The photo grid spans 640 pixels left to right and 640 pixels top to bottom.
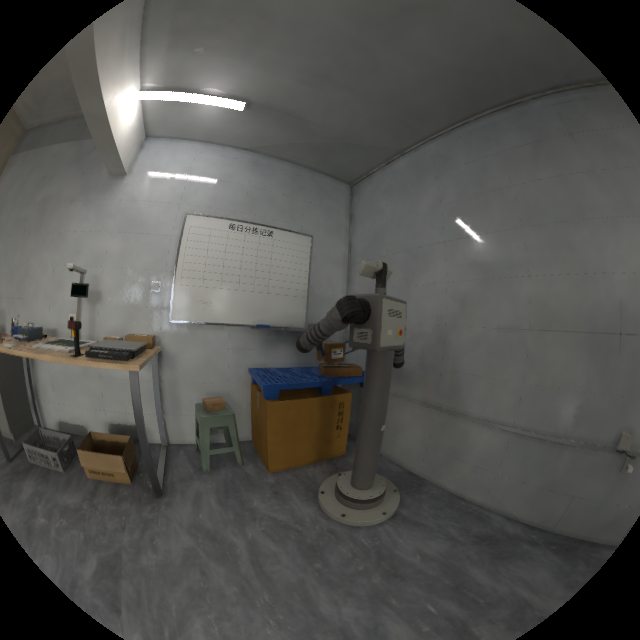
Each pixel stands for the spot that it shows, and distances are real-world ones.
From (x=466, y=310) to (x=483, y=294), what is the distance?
0.16 meters

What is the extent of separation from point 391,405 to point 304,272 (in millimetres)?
1416

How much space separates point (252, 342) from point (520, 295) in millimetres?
1976

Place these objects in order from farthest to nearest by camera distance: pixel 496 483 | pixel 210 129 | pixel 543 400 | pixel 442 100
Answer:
pixel 210 129 > pixel 442 100 > pixel 496 483 > pixel 543 400

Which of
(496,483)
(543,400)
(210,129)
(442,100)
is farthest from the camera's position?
(210,129)

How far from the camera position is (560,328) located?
2.253 feet

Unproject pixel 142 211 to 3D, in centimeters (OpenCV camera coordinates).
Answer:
(-147.3, -90.1, 131.4)

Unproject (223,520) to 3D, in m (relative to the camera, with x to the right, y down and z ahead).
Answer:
(-0.542, 1.125, 0.830)

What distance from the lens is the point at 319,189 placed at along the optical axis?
2151mm

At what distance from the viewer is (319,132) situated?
150.1cm

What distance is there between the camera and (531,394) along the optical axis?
796 millimetres

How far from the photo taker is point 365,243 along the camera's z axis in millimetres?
2132

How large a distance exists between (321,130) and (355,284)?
1.53m

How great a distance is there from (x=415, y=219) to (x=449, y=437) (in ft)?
5.43

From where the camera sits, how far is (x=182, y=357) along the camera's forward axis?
156.3 centimetres

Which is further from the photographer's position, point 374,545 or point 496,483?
point 496,483

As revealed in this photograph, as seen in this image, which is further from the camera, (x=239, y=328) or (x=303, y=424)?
(x=239, y=328)

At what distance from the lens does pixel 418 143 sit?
145.1 cm

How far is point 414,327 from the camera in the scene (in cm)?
159.5

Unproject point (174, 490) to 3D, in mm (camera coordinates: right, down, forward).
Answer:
(-940, 1101, 947)

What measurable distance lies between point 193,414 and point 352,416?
59.61 inches

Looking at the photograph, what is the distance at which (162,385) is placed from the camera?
1.47m
